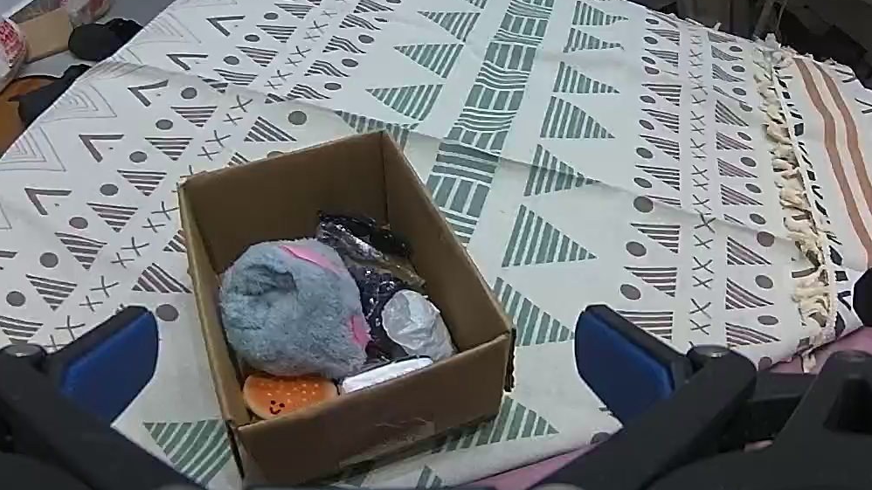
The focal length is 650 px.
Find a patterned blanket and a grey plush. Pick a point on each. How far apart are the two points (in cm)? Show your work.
Patterned blanket: pixel (683, 175), depth ≈ 57.1 cm
Grey plush: pixel (286, 309), depth ≈ 36.7 cm
Gap across the image ≈ 35.5 cm
Depth gap = 57.1 − 36.7 = 20.4 cm
Straight-line distance = √(gap across the image² + depth gap²) = √(35.5² + 20.4²) = 40.9 cm
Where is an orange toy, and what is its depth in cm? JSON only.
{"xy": [271, 396], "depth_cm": 36.4}
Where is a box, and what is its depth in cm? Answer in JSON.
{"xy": [271, 199], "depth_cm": 46.3}
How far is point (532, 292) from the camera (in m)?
0.468
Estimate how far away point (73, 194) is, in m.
0.541
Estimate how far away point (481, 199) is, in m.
0.542
